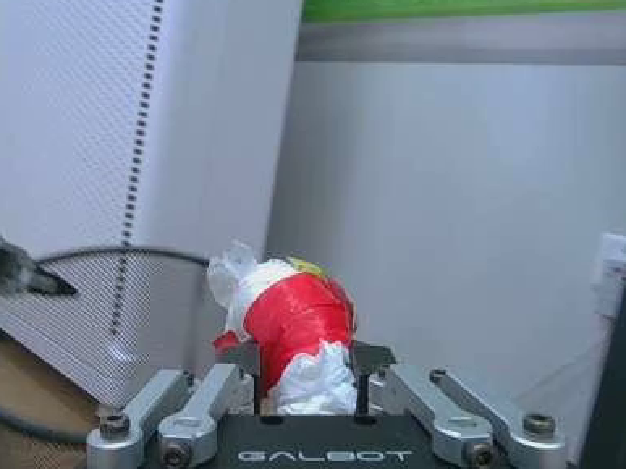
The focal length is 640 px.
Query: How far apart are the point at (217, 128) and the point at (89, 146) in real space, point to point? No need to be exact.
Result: 21cm
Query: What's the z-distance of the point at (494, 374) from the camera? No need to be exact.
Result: 111cm
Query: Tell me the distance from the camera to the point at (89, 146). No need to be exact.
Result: 100cm
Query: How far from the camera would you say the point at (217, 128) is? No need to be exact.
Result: 100cm
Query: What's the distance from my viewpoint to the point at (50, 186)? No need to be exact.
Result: 108cm
